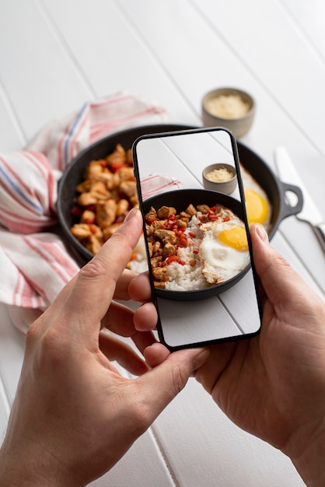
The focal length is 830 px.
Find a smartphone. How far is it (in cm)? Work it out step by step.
Pixel: (196, 238)
Opposite edges: (179, 131), (213, 342)
Span in pixels = sqrt((213 - 179)^2 + (342 - 131)^2) = 214 px
True span ≈ 15.9 cm
Distance = focal length * true span / span in pixels = 830 * 15.9 / 214 = 61.7 cm
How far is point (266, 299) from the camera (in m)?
0.633
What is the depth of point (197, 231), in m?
0.620
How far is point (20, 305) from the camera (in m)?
0.726
